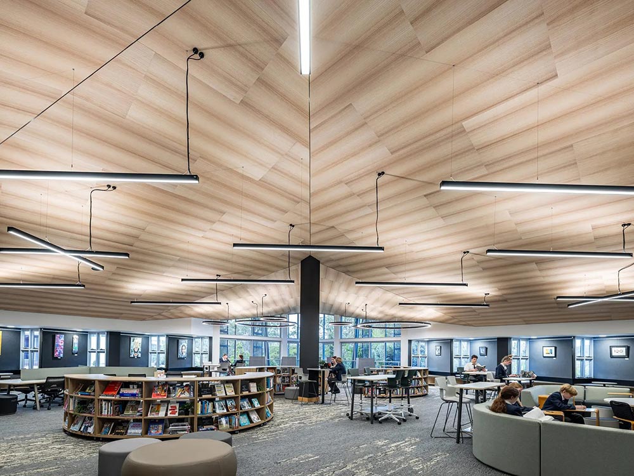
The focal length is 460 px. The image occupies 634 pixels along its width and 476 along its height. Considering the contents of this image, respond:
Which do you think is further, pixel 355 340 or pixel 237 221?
pixel 355 340

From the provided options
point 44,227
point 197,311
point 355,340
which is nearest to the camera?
point 44,227

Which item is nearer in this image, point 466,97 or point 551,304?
point 466,97

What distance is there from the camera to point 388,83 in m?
6.23

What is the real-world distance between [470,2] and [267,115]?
326cm

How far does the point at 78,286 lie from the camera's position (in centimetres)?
1117

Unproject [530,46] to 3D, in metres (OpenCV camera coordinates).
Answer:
(2.47, -2.21, 5.33)

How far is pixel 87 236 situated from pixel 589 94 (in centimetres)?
1017

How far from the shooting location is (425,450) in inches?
287

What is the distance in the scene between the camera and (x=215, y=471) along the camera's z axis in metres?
3.78

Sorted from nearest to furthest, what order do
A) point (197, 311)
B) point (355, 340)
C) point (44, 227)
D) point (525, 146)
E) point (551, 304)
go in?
point (525, 146) < point (44, 227) < point (551, 304) < point (197, 311) < point (355, 340)

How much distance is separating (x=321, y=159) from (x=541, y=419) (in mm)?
5336

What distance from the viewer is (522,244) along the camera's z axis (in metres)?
11.2

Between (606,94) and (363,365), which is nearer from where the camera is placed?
(606,94)

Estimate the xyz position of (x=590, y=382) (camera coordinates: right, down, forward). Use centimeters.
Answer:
(1020, 538, 1720)

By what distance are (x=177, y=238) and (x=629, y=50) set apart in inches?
382

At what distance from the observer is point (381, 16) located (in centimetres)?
512

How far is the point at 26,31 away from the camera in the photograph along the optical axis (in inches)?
199

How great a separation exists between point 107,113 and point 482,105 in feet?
17.5

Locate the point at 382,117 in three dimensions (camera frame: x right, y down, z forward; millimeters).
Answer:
(988, -1818, 6949)

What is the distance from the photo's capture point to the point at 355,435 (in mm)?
8492

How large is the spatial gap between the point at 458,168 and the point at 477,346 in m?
15.0

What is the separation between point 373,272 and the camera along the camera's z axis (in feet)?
49.7
